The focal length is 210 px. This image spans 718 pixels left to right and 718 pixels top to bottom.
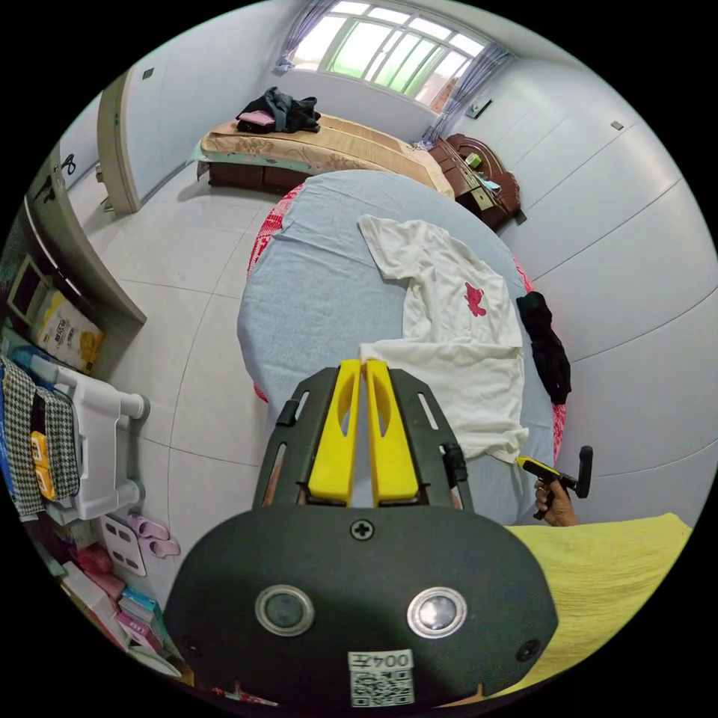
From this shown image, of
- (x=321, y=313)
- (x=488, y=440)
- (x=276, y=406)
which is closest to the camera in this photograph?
(x=276, y=406)

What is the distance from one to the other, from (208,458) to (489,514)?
1271 mm

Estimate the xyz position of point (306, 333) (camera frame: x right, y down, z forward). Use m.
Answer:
(-0.098, -0.059, 0.363)

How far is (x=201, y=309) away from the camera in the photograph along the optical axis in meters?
1.067

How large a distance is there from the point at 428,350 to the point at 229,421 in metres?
1.083

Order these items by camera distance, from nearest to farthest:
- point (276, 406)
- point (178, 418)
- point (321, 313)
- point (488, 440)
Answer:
point (276, 406), point (321, 313), point (488, 440), point (178, 418)

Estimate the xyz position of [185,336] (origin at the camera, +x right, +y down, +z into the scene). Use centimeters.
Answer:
(-105.3, -18.2, 99.6)

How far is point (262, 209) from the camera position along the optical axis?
1.405m

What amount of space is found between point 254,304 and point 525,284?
1.268 m

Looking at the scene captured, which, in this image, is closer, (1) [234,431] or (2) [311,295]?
(2) [311,295]

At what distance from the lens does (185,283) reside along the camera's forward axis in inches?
41.09

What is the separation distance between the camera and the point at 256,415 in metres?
1.067

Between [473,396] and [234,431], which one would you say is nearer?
[473,396]

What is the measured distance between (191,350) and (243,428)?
0.561 metres

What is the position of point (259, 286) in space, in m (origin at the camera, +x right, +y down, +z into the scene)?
(-0.190, -0.150, 0.351)

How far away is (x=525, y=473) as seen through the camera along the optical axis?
49.9 centimetres

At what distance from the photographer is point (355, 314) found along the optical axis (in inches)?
16.31

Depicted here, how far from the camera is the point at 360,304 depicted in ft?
1.394

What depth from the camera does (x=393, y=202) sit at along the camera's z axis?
0.608 metres

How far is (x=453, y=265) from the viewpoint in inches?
24.00

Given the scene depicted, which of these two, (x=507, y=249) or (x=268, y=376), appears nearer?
(x=268, y=376)

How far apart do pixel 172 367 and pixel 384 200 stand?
4.440 feet

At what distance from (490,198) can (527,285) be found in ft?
3.045
